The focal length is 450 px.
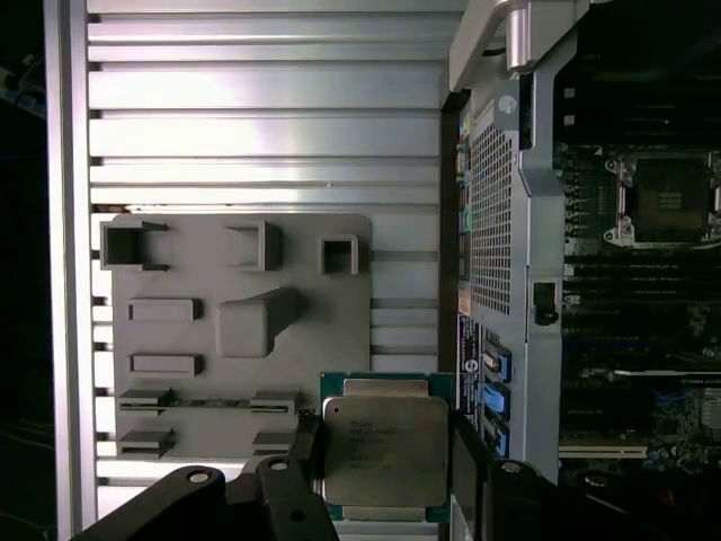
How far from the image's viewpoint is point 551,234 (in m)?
0.203

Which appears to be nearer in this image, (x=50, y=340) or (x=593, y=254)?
(x=593, y=254)

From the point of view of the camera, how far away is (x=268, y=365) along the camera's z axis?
0.375 meters

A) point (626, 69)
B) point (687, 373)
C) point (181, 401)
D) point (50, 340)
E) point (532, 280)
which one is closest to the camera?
point (532, 280)

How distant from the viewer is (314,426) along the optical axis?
5.74 inches

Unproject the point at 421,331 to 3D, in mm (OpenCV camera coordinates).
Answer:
(54, 44, 377)

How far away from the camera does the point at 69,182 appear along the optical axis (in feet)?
1.249

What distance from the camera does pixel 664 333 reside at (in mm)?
354

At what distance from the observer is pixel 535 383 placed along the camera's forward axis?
20.7 centimetres

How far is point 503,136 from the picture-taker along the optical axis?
0.799 feet

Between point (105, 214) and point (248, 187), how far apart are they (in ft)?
0.411

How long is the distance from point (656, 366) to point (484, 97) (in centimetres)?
21.0

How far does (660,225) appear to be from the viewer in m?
0.348

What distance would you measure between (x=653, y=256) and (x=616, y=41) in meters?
0.166

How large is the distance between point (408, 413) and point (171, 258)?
0.948ft

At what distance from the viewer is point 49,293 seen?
3.997 feet

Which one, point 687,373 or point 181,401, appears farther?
point 181,401

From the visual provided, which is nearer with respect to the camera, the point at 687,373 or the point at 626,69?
the point at 687,373

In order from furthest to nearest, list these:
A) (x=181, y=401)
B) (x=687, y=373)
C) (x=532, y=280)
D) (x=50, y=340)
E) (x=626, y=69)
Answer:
(x=50, y=340) > (x=181, y=401) > (x=626, y=69) > (x=687, y=373) > (x=532, y=280)

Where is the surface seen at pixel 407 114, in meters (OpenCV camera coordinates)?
(0.040, -0.136, 0.368)

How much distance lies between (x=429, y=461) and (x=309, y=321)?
0.767 feet

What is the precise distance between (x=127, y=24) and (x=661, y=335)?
20.05 inches

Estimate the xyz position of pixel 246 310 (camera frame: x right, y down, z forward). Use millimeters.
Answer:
(-58, 16, 233)
